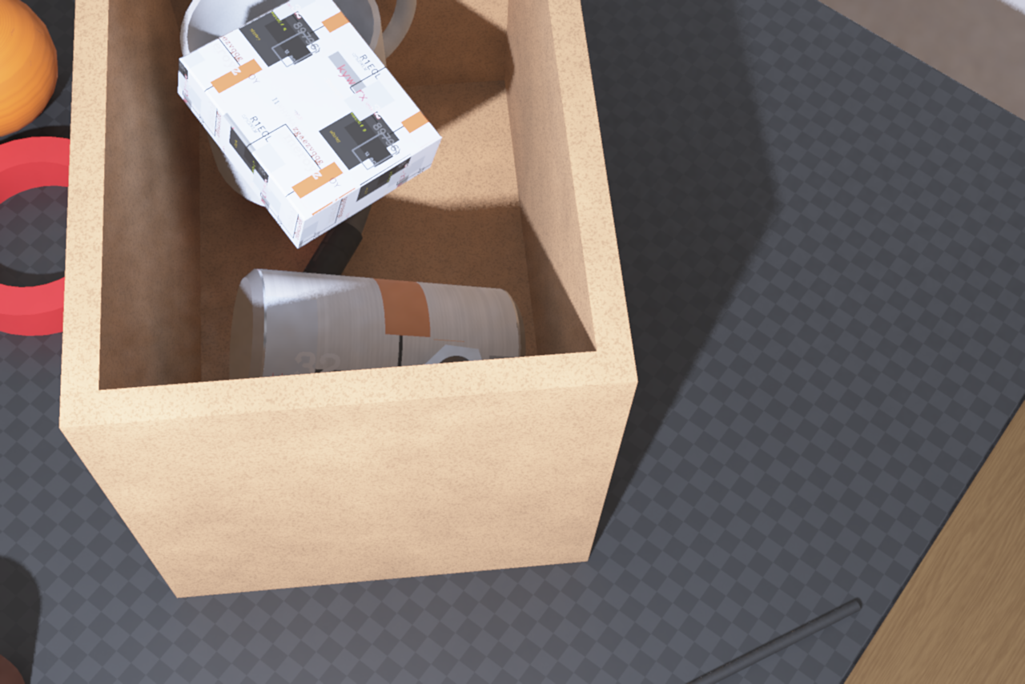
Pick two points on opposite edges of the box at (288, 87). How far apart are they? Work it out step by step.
Physical size ≈ 9.2 cm
Opposite edges: (241, 25), (375, 200)
Size in the image = √((375 - 241)² + (200 - 25)²) = 220 px
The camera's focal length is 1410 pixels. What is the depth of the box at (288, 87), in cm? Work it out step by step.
Depth = focal length × physical size / size in the image = 1410 × 9.2 / 220 = 59.0 cm
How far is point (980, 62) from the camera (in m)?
1.227
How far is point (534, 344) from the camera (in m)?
0.741
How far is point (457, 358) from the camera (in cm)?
59.9
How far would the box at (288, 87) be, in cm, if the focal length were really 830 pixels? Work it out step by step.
Depth = focal length × physical size / size in the image = 830 × 9.2 / 220 = 34.7 cm
